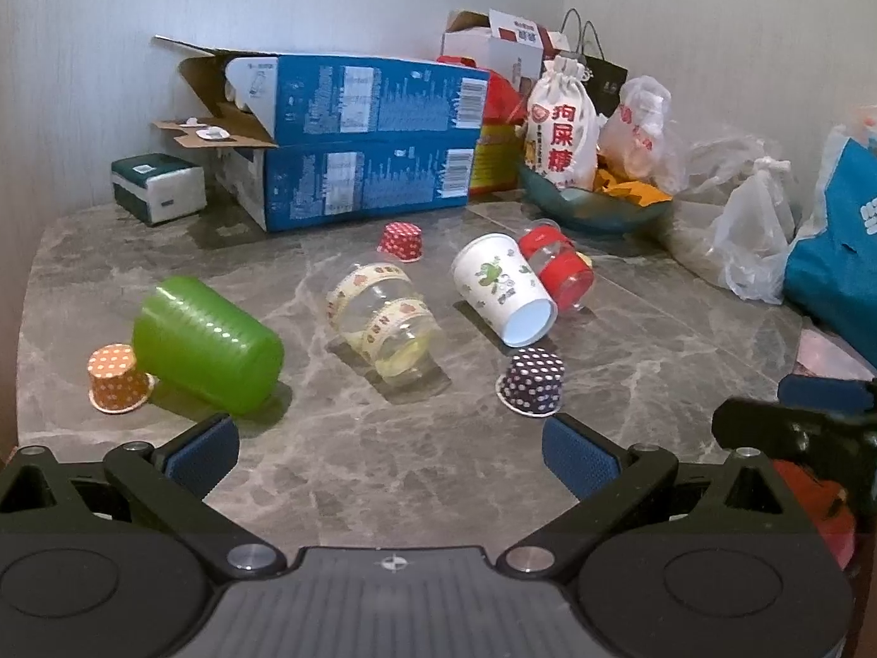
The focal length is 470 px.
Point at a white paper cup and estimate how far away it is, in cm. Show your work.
Location: (492, 273)
Edges: (475, 310), (533, 273)
Span in pixels = √((533 - 475)² + (310 - 273)²) = 69 px
Physical span ≈ 5.5 cm
Depth = focal length × physical span / span in pixels = 470 × 5.5 / 69 = 37.5 cm
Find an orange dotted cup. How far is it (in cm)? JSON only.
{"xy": [121, 387], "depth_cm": 26.6}
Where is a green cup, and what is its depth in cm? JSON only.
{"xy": [194, 339], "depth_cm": 25.9}
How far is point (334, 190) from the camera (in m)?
0.54
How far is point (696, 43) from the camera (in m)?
0.71
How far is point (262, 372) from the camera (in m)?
0.27
